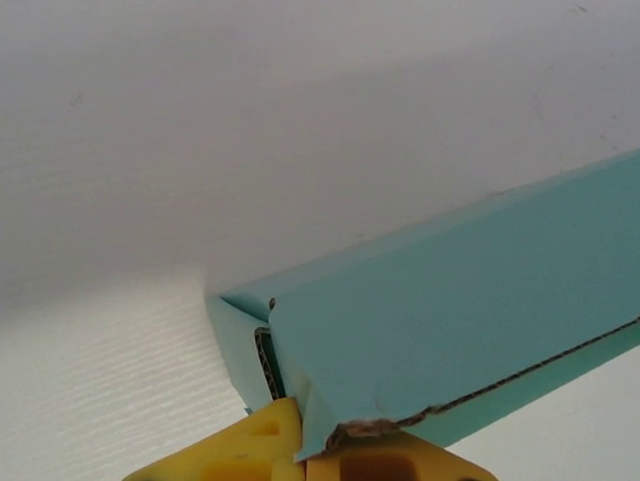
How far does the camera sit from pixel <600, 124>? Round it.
~10 inches
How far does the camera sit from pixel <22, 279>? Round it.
~7 inches
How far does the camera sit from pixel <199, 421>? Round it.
~7 inches
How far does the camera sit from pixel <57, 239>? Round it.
~7 inches
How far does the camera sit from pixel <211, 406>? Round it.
~7 inches
